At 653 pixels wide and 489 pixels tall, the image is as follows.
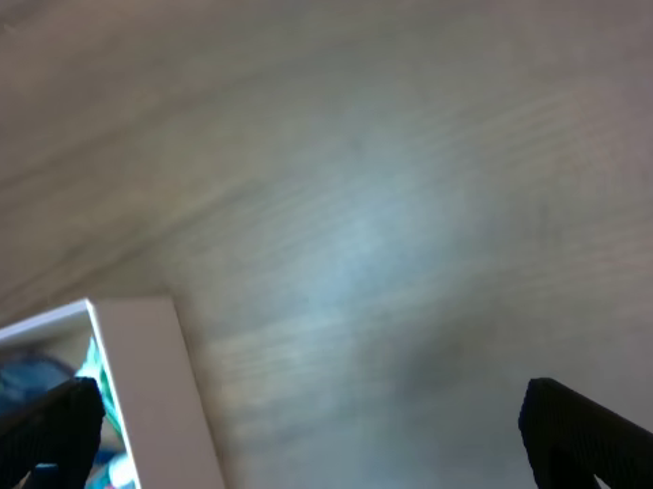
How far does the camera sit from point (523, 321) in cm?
32.3

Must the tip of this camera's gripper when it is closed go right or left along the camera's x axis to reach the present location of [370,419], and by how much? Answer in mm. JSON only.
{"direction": "right", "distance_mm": 38}

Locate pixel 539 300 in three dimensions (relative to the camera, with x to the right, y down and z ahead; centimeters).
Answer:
(15.2, 4.0, 32.2)

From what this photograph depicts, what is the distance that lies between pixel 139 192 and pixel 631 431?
0.38m

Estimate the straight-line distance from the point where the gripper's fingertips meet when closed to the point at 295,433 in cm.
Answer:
27.0

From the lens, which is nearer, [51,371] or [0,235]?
[51,371]

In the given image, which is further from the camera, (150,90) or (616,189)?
(150,90)

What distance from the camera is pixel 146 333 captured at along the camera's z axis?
31.0 cm

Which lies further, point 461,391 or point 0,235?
point 0,235

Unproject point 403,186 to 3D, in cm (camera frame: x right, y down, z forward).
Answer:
(5.9, -4.5, 34.5)

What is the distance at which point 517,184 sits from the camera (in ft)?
1.09

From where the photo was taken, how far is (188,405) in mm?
329

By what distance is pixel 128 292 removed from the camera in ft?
1.22

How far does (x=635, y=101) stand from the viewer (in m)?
0.33

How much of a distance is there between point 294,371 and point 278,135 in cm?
19.2

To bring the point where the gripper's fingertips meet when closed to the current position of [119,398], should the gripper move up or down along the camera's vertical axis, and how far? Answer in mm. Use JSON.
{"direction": "down", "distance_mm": 58}

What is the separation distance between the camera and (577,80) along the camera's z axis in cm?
33.3

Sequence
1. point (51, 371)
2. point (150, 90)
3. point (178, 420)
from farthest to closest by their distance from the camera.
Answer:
point (150, 90) → point (51, 371) → point (178, 420)

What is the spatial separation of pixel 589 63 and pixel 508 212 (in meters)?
0.13

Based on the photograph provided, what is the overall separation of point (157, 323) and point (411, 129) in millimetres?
247

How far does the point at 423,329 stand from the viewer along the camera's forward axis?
0.33m

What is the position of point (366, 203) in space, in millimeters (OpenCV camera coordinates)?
(31, -33, 349)

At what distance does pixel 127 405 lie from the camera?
0.857 feet

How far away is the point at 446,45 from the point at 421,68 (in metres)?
0.03

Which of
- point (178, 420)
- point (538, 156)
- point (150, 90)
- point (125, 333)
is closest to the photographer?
point (125, 333)

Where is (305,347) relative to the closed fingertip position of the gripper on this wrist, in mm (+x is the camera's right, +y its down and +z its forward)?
(-12, 46, 250)

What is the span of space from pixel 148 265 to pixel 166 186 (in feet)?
0.23
